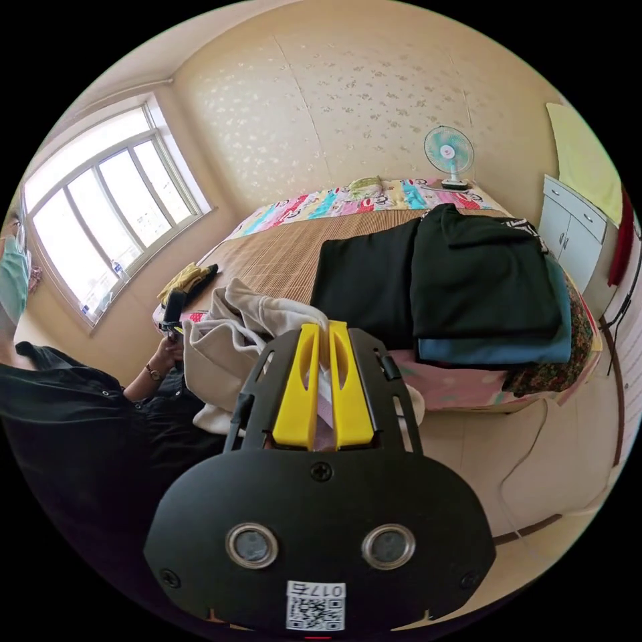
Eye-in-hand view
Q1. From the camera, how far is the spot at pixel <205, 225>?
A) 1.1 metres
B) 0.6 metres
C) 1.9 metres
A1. C) 1.9 metres

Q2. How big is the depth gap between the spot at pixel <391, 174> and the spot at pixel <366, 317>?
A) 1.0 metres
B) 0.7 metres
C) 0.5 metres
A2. A) 1.0 metres

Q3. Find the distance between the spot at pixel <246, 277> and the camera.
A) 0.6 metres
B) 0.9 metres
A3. B) 0.9 metres

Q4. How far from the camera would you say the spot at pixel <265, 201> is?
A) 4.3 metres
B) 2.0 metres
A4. B) 2.0 metres

